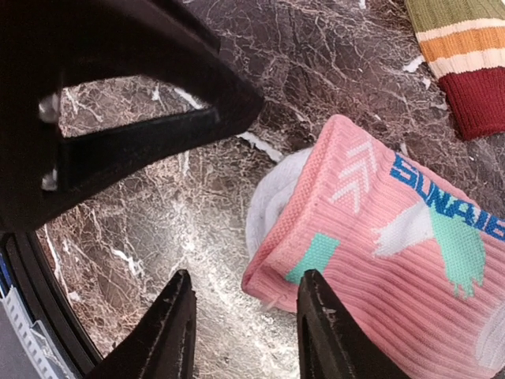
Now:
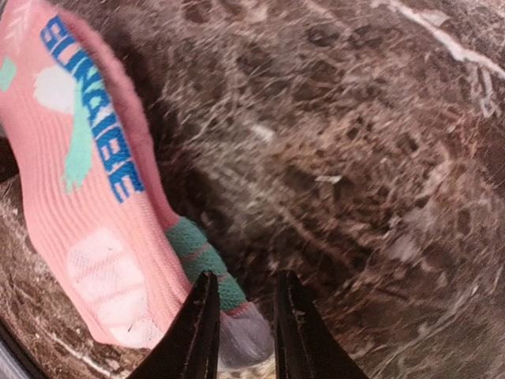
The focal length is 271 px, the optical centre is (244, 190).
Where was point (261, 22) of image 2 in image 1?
out of view
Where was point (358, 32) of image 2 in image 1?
out of view
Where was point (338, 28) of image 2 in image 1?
out of view
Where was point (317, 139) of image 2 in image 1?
out of view
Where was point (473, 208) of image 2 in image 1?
out of view
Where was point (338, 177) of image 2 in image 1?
out of view
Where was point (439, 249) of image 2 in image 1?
out of view
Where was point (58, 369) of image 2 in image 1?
out of view
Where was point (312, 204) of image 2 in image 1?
out of view
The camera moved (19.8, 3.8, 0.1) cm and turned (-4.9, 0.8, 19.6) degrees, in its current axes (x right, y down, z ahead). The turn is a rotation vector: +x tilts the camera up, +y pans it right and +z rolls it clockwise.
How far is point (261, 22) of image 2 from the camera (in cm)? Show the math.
Same point in image 1: out of view, so can't triangulate
Estimated depth ≈ 9.6 cm
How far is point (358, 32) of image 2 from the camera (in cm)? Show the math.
Same point in image 1: out of view, so can't triangulate
Estimated depth ≈ 8.7 cm
